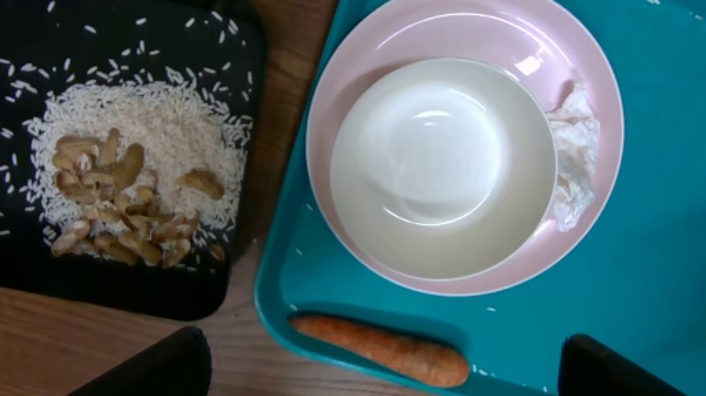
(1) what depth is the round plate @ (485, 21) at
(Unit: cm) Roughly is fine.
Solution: 26 centimetres
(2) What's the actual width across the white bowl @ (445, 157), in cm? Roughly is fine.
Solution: 12 centimetres
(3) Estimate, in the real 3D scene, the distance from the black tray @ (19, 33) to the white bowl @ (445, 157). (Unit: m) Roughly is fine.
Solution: 0.26 metres
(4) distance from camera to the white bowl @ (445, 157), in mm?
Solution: 277 millimetres
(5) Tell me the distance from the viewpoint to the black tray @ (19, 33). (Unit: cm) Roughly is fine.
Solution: 26 centimetres
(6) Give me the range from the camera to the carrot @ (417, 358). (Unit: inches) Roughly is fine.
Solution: 12 inches
